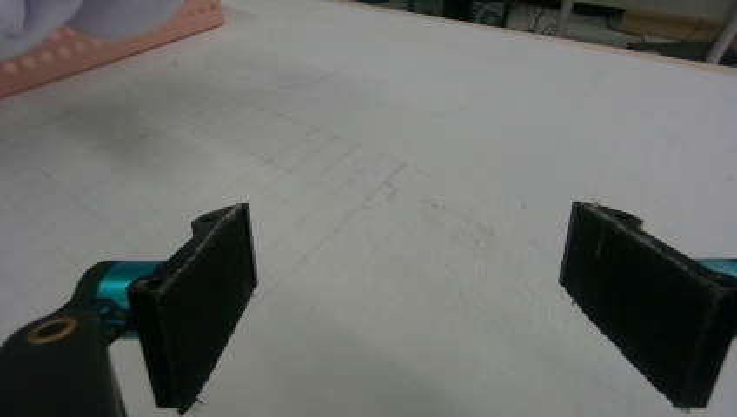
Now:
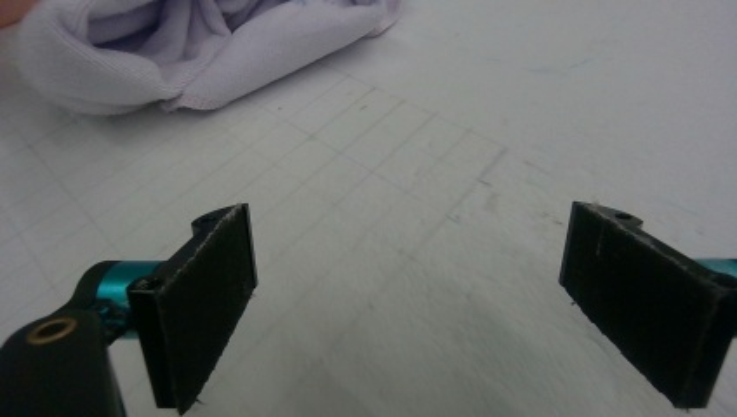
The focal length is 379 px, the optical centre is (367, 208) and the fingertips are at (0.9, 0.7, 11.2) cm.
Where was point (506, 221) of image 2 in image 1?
[401, 206]
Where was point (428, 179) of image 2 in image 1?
[349, 184]
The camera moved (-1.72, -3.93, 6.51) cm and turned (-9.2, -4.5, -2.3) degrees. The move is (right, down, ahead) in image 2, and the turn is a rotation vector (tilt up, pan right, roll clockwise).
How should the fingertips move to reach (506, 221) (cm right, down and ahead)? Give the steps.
Same point in image 1: (401, 206)
Lens distortion: small
Corrected for the turn = (401, 206) rotated by (9.2, 4.5, 2.3) degrees = (433, 146)
Parallax in y = 146 - 221 = -75 px
Pixels from centre = 146 - 208 = -62 px
Depth = (focal length · move down - pixels from centre · move ahead) / parallax = (379 · (-3.93) - (-62) · 6.51) / (-75) = (-1489.47 - (-403.62)) / (-75) = -1085.85 / (-75) = 14.5 cm
Right of the camera = (x - centre x) · depth / focal length = (506 - 367) · 14.5 / 379 = 5.3 cm
Down from the camera = (y - centre y) · depth / focal length = (221 - 208) · 14.5 / 379 = 0.5 cm
Offset = (right, down, depth) - fingertips = (5.3, 0.5, 14.5) - (0.9, 0.7, 11.2) = (4.4, -0.2, 3.3) cm
Between the fingers? no
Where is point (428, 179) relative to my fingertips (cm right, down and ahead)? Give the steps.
Same point in image 1: (349, 184)
Lens distortion: small
Corrected for the turn = (349, 184) rotated by (9.2, 4.5, 2.3) degrees = (381, 122)
Parallax in y = 122 - 179 = -57 px
Pixels from centre = 122 - 208 = -86 px
Depth = (focal length · move down - pixels from centre · move ahead) / parallax = (379 · (-3.93) - (-86) · 6.51) / (-57) = (-1489.47 - (-559.86)) / (-57) = -929.61 / (-57) = 16.3 cm
Right of the camera = (x - centre x) · depth / focal length = (428 - 367) · 16.3 / 379 = 2.6 cm
Down from the camera = (y - centre y) · depth / focal length = (179 - 208) · 16.3 / 379 = -1.2 cm
Offset = (right, down, depth) - fingertips = (2.6, -1.2, 16.3) - (0.9, 0.7, 11.2) = (1.7, -1.9, 5.1) cm
Between the fingers? no
